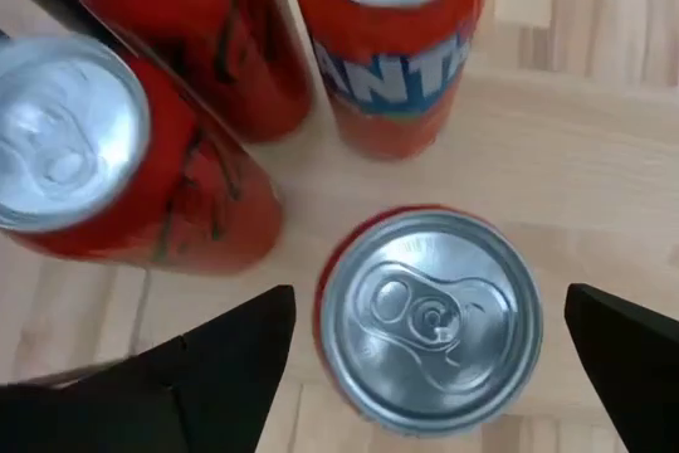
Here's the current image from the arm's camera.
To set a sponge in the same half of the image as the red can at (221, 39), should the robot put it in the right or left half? Left
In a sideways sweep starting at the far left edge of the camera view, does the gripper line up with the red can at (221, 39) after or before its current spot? Before
